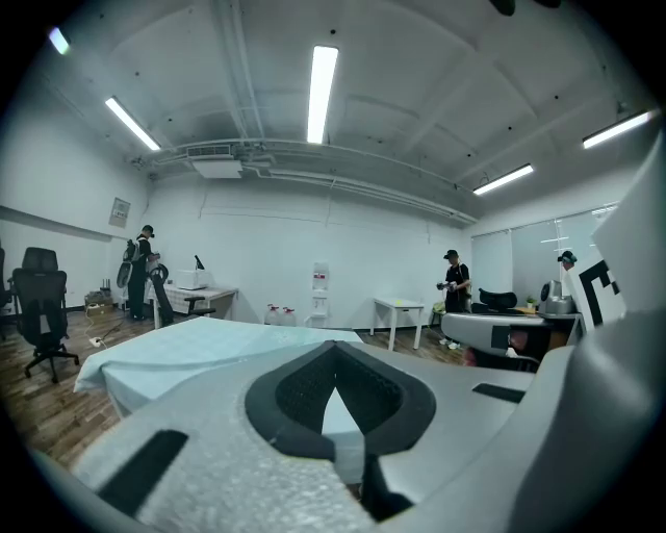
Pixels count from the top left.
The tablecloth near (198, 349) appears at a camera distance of 0.5 m.
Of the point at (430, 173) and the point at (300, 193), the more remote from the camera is the point at (300, 193).
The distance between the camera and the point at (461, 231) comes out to 3.7 m.
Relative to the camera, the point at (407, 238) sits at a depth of 3.3 m.
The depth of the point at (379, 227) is 3.2 m.
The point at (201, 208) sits 2.5 m from the camera.
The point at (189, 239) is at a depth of 2.4 m.
